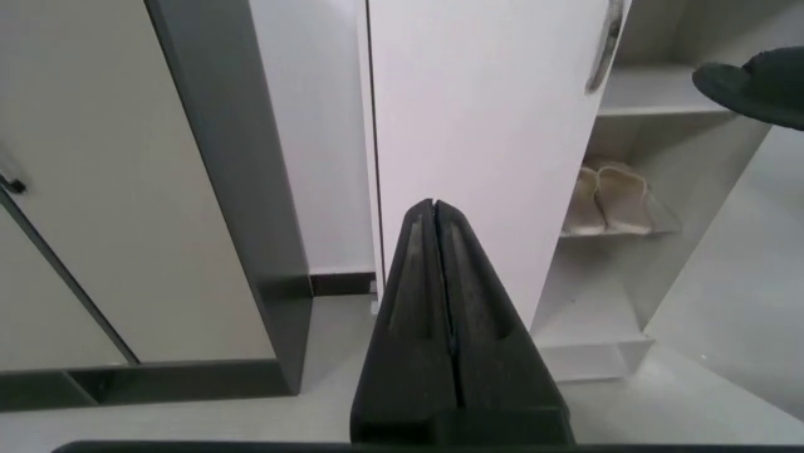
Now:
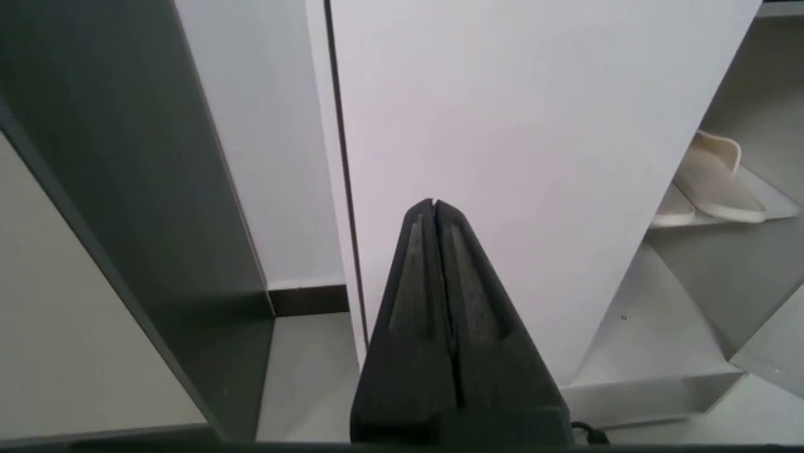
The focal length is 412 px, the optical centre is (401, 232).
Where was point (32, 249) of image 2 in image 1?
[201, 239]
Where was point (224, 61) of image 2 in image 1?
[293, 115]
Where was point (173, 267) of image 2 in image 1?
[263, 253]
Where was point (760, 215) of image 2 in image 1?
[647, 229]
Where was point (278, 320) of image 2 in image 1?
[315, 299]
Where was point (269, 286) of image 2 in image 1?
[311, 271]
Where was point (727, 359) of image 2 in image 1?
[641, 330]
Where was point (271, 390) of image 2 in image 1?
[312, 350]
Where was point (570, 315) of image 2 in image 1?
[519, 290]
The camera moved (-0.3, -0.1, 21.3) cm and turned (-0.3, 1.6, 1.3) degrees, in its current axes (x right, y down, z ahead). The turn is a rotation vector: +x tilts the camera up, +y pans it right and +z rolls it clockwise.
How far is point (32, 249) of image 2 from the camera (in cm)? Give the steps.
Same point in image 1: (201, 239)
Lens distortion: small
Without the rotation = (201, 239) rotated by (0.3, -1.6, -1.3) degrees = (187, 242)
Disparity in x = 187 - 32 = 155 px
Pixels from centre = 187 - 401 = -214 px
Depth = (focal length * move right - pixels from centre * move ahead) / disparity = (412 * (-0.3) - (-214) * 21.3) / 155 = (-123.6 - (-4558.2)) / 155 = 4434.6 / 155 = 28.6 cm
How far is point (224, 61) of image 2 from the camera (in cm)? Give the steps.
Same point in image 1: (293, 115)
Lens distortion: small
Without the rotation = (293, 115) rotated by (0.3, -1.6, -1.3) degrees = (278, 114)
Disparity in x = 278 - 224 = 54 px
Pixels from centre = 278 - 401 = -123 px
Depth = (focal length * move right - pixels from centre * move ahead) / disparity = (412 * (-0.3) - (-123) * 21.3) / 54 = (-123.6 - (-2619.9)) / 54 = 2496.3 / 54 = 46.2 cm
